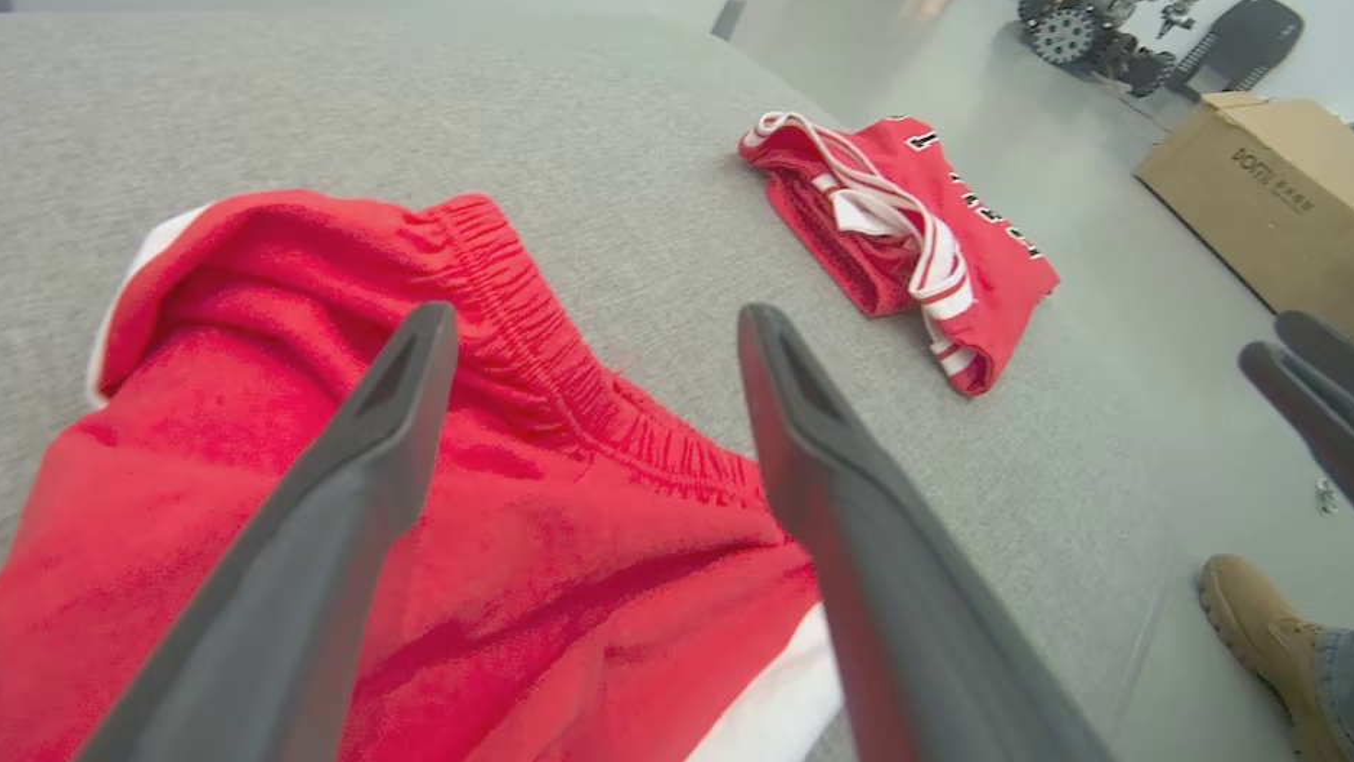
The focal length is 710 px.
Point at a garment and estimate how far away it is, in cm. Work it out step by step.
Pixel: (904, 235)
Edges: (810, 122), (1011, 350)
Apparent size = √((1011 - 810)² + (350 - 122)²) = 304 px
Real size ≈ 15.4 cm
Distance from the camera = focal length · real size / apparent size = 710 · 15.4 / 304 = 36.0 cm
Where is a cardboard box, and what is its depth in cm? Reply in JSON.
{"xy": [1304, 206], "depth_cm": 155.1}
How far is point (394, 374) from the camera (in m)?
0.09
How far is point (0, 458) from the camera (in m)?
0.16
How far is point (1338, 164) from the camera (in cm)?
156.7
